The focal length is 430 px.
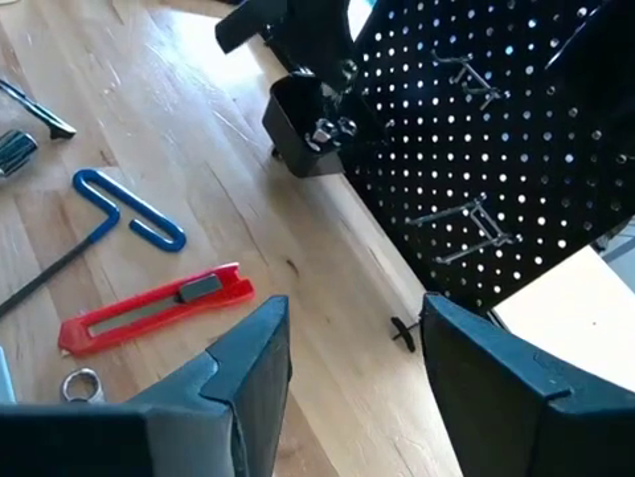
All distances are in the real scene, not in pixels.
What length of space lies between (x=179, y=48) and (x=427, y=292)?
43.5cm

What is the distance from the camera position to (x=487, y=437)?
0.239 feet

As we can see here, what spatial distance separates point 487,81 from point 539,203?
0.115 meters

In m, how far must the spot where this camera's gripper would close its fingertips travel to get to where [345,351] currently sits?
0.287

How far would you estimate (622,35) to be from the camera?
0.237 meters

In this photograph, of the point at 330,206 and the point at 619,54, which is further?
the point at 330,206

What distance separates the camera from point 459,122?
40.2 cm

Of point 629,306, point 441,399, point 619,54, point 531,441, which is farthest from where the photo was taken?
point 629,306

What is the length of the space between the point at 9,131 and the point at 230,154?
8.10 inches

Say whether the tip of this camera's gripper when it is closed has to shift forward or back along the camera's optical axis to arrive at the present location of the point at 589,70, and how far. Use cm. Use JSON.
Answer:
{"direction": "forward", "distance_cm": 14.4}

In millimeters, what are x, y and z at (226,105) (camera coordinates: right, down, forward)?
(-112, -163, 528)

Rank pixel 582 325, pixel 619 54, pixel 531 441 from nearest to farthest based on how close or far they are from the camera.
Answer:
pixel 531 441
pixel 619 54
pixel 582 325

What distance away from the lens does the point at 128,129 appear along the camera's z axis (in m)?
0.421

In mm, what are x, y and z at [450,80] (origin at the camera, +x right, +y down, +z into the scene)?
(124, -148, 400)

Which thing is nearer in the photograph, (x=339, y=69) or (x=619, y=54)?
(x=619, y=54)

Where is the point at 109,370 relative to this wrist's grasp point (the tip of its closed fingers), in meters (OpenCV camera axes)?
(-0.147, 0.067, 0.169)

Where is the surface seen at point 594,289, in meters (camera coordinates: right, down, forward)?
(0.592, 0.109, 0.904)

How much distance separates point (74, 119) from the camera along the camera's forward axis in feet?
1.290

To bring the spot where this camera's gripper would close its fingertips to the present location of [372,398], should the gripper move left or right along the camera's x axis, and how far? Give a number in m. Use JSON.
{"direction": "right", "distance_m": 0.037}

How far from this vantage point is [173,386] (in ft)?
0.204

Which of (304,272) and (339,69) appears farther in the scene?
(304,272)

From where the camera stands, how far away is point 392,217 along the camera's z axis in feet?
1.605

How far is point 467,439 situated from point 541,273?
1.094 feet

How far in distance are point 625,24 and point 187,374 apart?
0.291 m

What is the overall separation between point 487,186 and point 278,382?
1.172ft

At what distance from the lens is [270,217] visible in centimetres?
44.4

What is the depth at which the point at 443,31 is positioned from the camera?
1.297 feet
